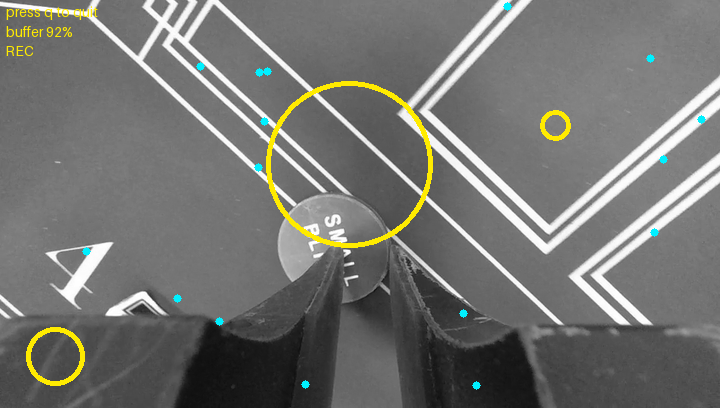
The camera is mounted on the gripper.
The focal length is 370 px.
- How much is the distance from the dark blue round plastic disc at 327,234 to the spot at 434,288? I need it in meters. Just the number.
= 0.064
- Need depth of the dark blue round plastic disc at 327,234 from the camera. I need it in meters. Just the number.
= 0.152
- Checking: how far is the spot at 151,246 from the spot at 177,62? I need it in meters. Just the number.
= 0.083
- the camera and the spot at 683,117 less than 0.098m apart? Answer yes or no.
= No
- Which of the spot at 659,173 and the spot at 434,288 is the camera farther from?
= spot at 659,173
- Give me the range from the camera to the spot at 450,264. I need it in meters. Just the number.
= 0.150
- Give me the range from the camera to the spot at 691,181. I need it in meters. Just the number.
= 0.129
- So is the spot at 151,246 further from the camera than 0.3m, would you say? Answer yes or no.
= No
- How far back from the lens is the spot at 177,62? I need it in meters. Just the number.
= 0.149
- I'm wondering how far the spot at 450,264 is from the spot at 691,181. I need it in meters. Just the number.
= 0.090
